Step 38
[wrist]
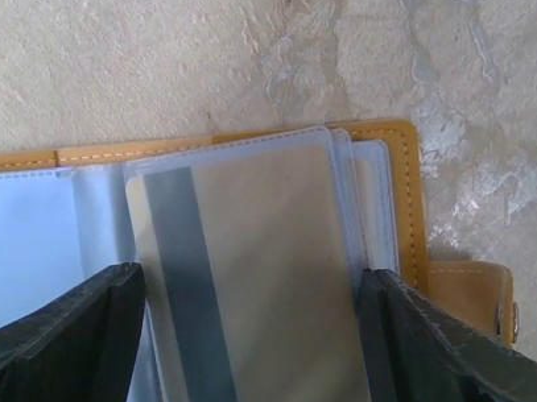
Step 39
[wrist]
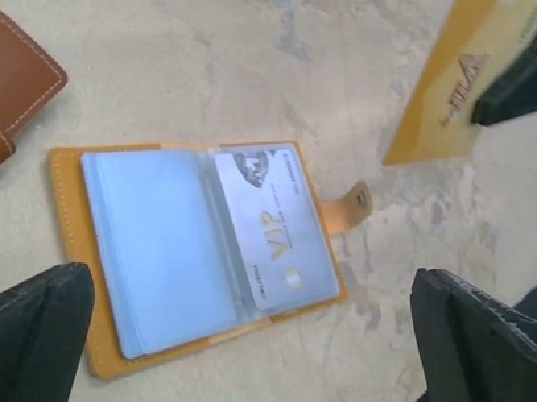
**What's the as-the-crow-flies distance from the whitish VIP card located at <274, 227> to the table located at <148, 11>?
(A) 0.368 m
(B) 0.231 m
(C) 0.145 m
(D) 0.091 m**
(C)

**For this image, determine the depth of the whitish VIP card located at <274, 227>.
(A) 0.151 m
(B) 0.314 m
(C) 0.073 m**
(B)

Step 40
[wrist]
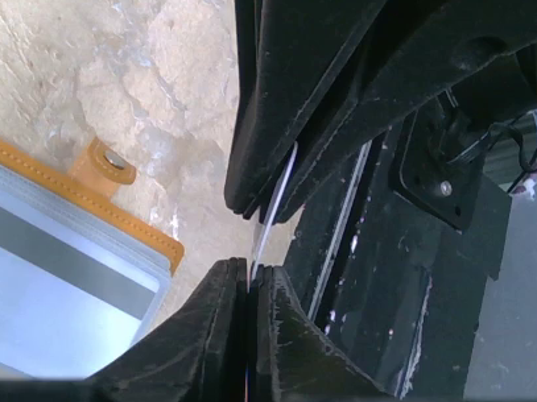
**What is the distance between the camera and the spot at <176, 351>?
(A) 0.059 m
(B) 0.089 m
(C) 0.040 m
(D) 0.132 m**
(B)

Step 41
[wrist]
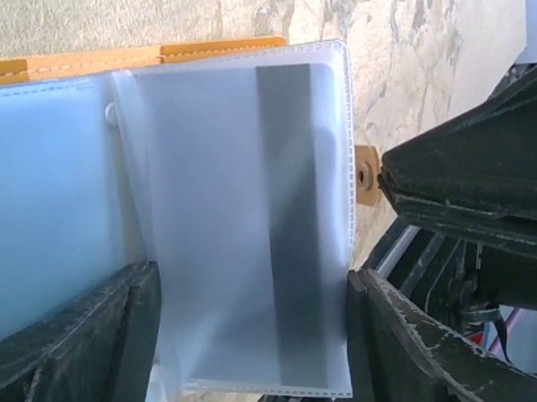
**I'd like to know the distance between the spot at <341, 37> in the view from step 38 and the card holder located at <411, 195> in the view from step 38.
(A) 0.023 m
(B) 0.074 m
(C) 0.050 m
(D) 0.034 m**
(C)

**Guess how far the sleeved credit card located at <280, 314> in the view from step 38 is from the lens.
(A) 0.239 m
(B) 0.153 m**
(B)

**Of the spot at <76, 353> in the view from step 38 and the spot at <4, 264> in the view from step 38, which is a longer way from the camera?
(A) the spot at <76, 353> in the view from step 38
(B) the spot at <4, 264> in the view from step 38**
(B)

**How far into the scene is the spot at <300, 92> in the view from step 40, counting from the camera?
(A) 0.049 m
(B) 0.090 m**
(B)

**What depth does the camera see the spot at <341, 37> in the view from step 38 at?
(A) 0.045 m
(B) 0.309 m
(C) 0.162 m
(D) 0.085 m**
(C)

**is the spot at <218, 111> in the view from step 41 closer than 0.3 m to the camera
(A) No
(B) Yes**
(B)

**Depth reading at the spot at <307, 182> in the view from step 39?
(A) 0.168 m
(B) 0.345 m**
(B)

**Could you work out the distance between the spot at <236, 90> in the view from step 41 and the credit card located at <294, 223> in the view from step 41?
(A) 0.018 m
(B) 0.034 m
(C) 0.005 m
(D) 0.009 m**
(B)

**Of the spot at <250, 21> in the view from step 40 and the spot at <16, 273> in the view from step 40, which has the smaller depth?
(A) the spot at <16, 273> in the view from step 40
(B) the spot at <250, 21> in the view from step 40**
(B)

